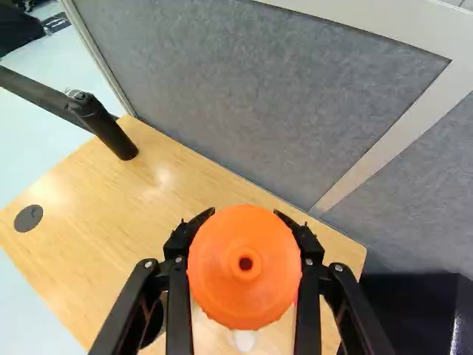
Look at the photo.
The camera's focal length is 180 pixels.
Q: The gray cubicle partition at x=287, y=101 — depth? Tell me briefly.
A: The range from the camera to the gray cubicle partition at x=287, y=101 is 13.7 in.
